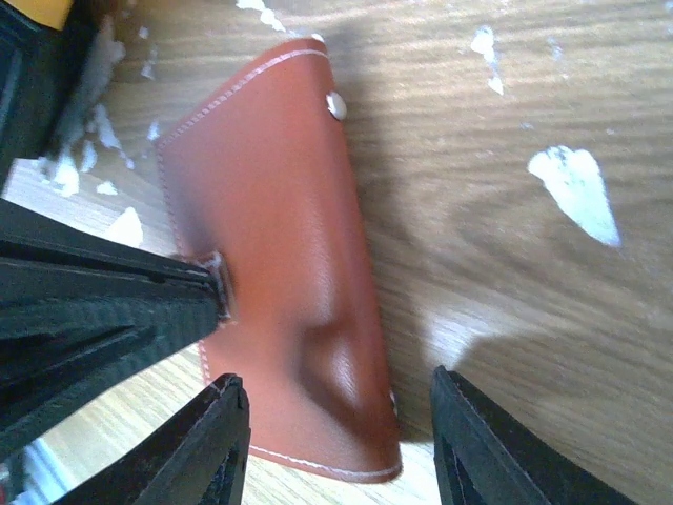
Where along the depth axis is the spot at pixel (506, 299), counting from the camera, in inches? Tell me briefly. Around 3.5 inches.
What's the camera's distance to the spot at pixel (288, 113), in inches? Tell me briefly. About 3.9 inches.
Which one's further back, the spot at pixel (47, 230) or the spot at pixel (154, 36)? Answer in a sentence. The spot at pixel (154, 36) is further away.
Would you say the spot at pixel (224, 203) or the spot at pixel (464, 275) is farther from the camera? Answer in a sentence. That would be the spot at pixel (224, 203).
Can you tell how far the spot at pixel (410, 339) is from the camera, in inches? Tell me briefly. 4.1 inches or so.
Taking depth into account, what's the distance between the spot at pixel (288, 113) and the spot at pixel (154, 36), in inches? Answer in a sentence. They're about 4.4 inches apart.
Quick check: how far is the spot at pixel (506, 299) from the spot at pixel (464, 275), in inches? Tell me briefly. Approximately 0.4 inches.
